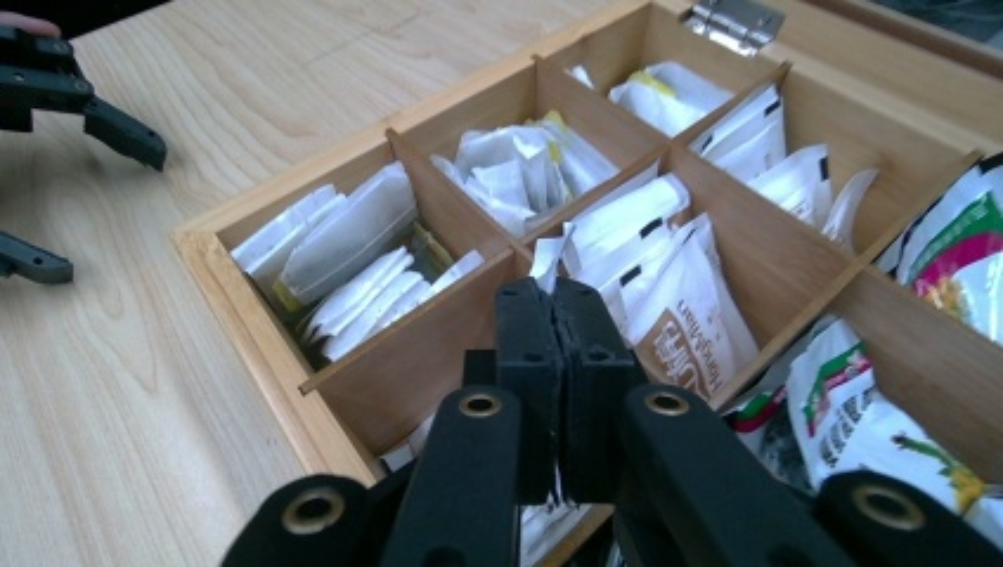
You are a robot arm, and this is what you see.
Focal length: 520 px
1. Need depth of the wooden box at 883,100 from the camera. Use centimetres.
18.4 centimetres
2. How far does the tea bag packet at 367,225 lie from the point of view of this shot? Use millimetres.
182 millimetres
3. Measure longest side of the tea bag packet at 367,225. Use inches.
2.3 inches
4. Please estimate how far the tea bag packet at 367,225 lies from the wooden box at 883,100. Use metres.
0.191 metres
